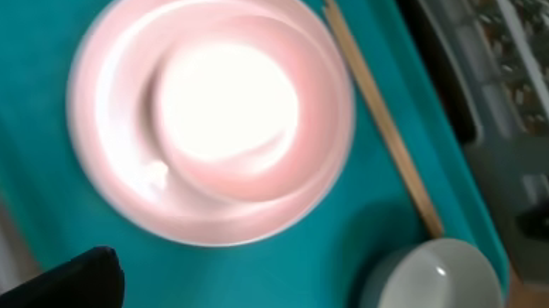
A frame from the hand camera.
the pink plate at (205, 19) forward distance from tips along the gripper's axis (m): 0.242
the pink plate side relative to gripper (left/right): left
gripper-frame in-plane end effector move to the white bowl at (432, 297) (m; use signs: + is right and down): [0.075, 0.240]
